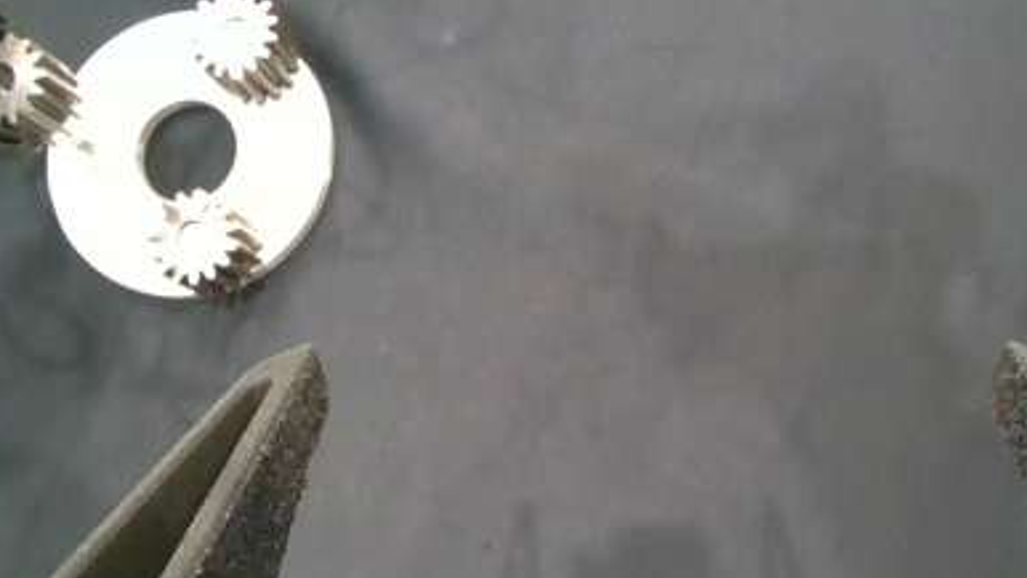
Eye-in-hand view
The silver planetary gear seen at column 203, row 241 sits 38.4cm from the camera.
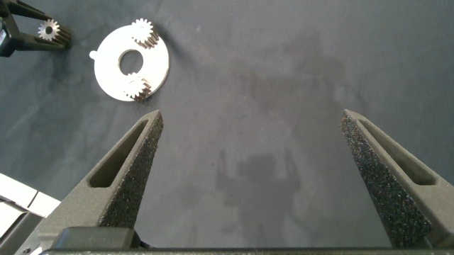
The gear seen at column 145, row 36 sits 38.1cm from the camera.
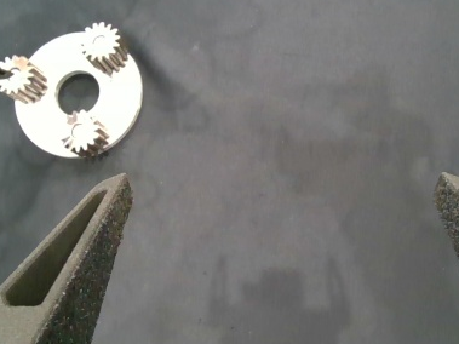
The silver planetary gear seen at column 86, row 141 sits 39.0cm from the camera.
